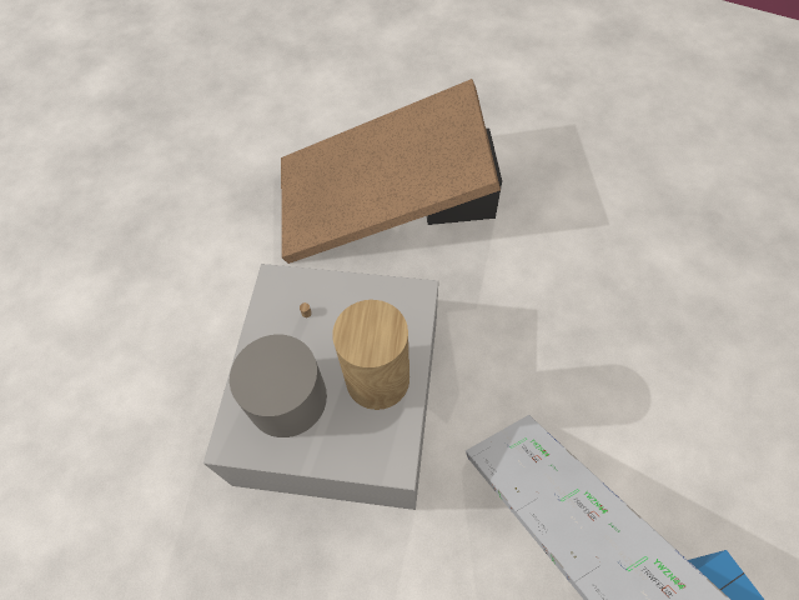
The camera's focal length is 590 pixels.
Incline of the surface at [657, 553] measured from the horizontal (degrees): 34
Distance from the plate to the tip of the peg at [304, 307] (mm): 8
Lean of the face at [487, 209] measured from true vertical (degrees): 0
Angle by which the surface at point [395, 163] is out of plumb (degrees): 68
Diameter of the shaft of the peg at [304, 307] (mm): 7
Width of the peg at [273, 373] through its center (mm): 48
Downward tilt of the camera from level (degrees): 60
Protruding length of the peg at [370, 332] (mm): 64
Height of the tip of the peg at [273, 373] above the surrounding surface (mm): 39
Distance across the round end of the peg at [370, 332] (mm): 39
